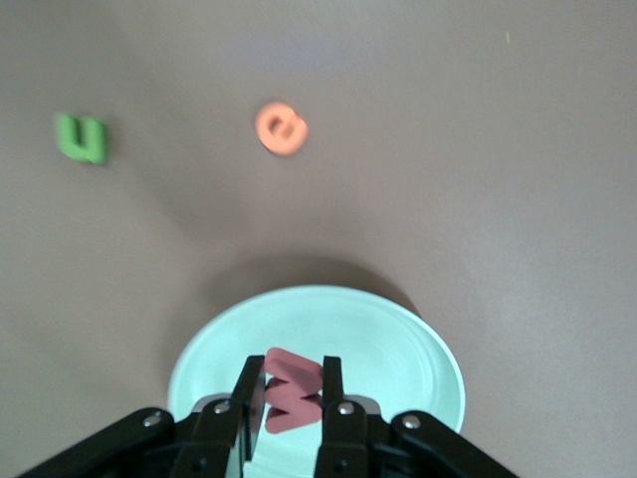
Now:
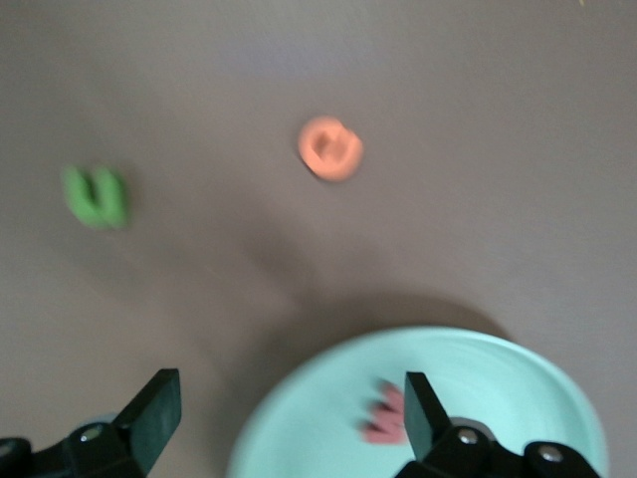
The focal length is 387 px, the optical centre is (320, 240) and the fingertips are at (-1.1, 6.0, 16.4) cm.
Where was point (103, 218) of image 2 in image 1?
[84, 153]
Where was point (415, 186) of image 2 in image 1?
[348, 170]
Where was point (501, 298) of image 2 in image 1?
[406, 270]
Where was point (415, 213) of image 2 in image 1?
[344, 191]
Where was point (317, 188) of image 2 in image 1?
[263, 158]
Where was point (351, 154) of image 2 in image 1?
[297, 135]
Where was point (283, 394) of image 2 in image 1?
[207, 335]
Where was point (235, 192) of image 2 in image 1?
[196, 152]
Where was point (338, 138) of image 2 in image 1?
[289, 122]
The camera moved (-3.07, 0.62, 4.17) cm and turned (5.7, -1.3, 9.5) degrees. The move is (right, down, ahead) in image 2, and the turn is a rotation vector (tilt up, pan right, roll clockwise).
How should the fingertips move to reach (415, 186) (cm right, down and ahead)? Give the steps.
In image 1: (348, 170)
Lens distortion: small
Corrected for the turn = (348, 170) rotated by (-5.7, 1.3, -9.5) degrees = (348, 205)
Parallax in x = 348 − 415 = -67 px
Pixels from centre = 348 − 320 = 28 px
Depth = (focal length × move right − pixels from centre × move ahead) / parallax = (387 × (-3.07) − 28 × 4.17) / (-67) = (-1188.09 − 116.76) / (-67) = -1304.85 / (-67) = 19.5 cm
Right of the camera = (x − centre x) × depth / focal length = (415 − 320) × 19.5 / 387 = 4.8 cm
Down from the camera = (y − centre y) × depth / focal length = (186 − 240) × 19.5 / 387 = -2.7 cm
From the fingertips = (right, down, depth) − fingertips = (4.8, -2.7, 19.5) − (-1.1, 6.0, 16.4) = (5.9, -8.7, 3.1) cm
Between the fingers? no
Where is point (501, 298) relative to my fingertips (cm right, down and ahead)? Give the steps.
In image 1: (406, 270)
Lens distortion: small
Corrected for the turn = (406, 270) rotated by (-5.7, 1.3, -9.5) degrees = (423, 294)
Parallax in x = 423 − 501 = -78 px
Pixels from centre = 423 − 320 = 103 px
Depth = (focal length × move right − pixels from centre × move ahead) / parallax = (387 × (-3.07) − 103 × 4.17) / (-78) = (-1188.09 − 429.51) / (-78) = -1617.6 / (-78) = 20.7 cm
Right of the camera = (x − centre x) × depth / focal length = (501 − 320) × 20.7 / 387 = 9.7 cm
Down from the camera = (y − centre y) × depth / focal length = (298 − 240) × 20.7 / 387 = 3.1 cm
From the fingertips = (right, down, depth) − fingertips = (9.7, 3.1, 20.7) − (-1.1, 6.0, 16.4) = (10.8, -2.9, 4.3) cm
Between the fingers? no
